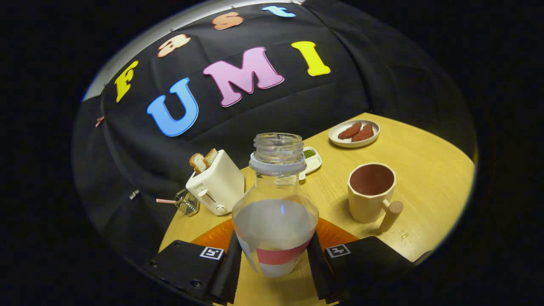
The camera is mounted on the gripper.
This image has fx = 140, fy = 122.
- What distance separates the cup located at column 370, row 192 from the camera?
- about 22.7 centimetres
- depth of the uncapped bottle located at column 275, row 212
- about 8.1 centimetres
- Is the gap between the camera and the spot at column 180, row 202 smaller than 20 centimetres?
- no
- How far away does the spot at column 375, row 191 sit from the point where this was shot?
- about 21.8 centimetres
